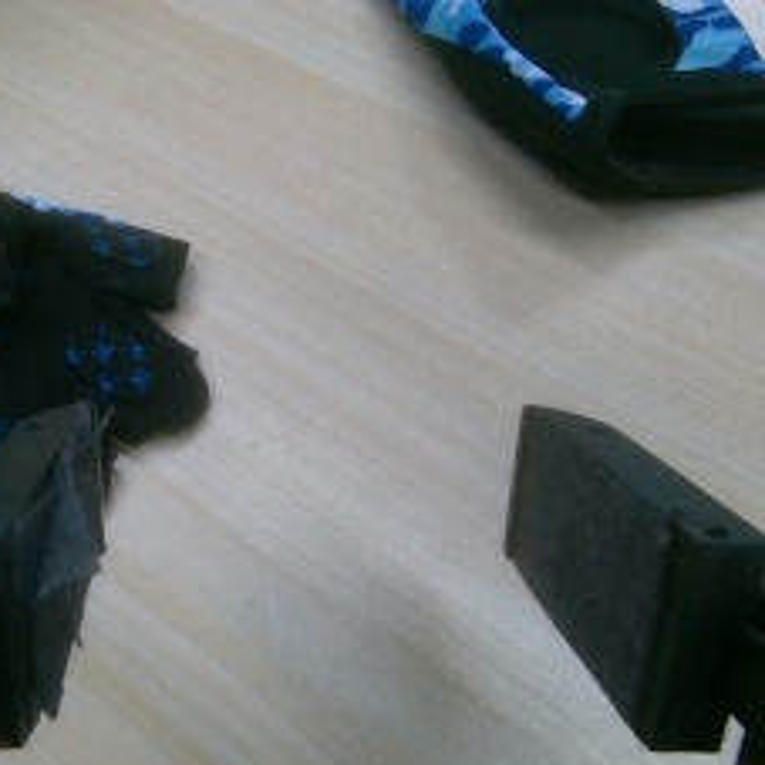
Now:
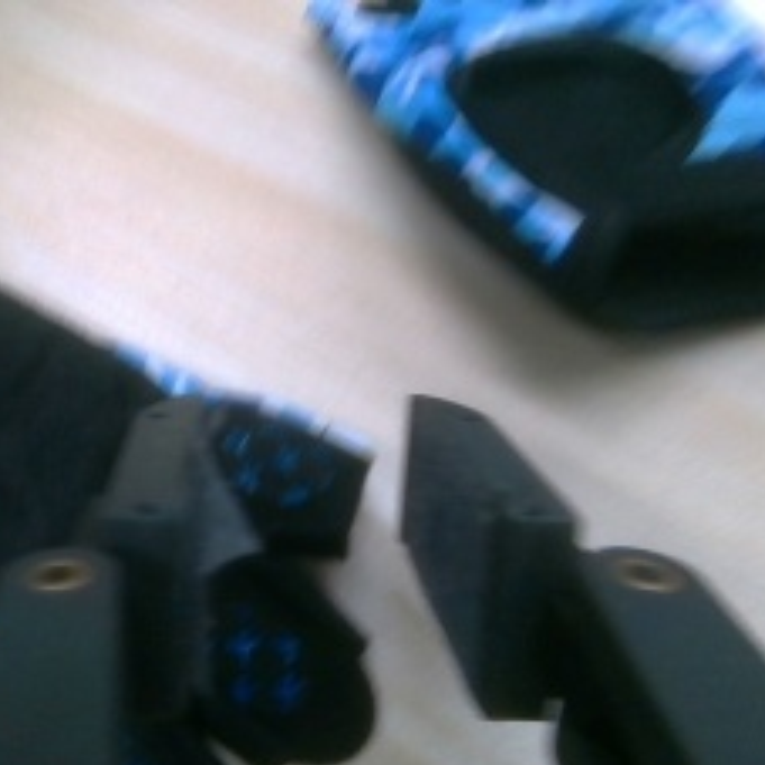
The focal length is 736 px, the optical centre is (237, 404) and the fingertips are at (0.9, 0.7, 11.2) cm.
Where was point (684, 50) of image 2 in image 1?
out of view
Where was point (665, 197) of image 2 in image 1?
[656, 90]
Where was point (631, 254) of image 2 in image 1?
[628, 125]
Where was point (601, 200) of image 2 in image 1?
[606, 89]
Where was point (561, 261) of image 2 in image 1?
[579, 119]
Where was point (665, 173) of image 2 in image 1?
[655, 76]
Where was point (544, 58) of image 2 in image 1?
out of view
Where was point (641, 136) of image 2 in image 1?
[634, 56]
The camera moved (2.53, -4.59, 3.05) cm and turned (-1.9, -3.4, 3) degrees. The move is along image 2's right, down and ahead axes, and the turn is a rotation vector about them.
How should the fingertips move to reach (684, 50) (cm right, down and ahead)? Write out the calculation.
In image 1: out of view, so can't triangulate
Depth by eye ≈ 15.2 cm
Right of the camera = (x - centre x) * depth / focal length = (684 - 237) * 15.2 / 736 = 9.2 cm
Down from the camera = (y - centre y) * depth / focal length = (50 - 404) * 15.2 / 736 = -7.3 cm
From the fingertips = (right, down, depth) - fingertips = (9.2, -7.3, 15.2) - (0.9, 0.7, 11.2) = (8.3, -8.0, 4.0) cm
Between the fingers? no
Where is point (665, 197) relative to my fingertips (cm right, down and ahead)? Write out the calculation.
In image 1: (656, 90)
Lens distortion: small
With the camera's turn undone = (656, 90) rotated by (1.9, 3.4, -3) degrees = (704, 25)
Parallax in y = 25 - 197 = -172 px
Pixels from centre = 25 - 404 = -379 px
Depth = (focal length * move down - pixels from centre * move ahead) / parallax = (736 * (-4.59) - (-379) * 3.05) / (-172) = (-3378.24 - (-1155.95)) / (-172) = -2222.29 / (-172) = 12.9 cm
Right of the camera = (x - centre x) * depth / focal length = (665 - 237) * 12.9 / 736 = 7.5 cm
Down from the camera = (y - centre y) * depth / focal length = (197 - 404) * 12.9 / 736 = -3.6 cm
From the fingertips = (right, down, depth) - fingertips = (7.5, -3.6, 12.9) - (0.9, 0.7, 11.2) = (6.6, -4.3, 1.7) cm
Between the fingers? no
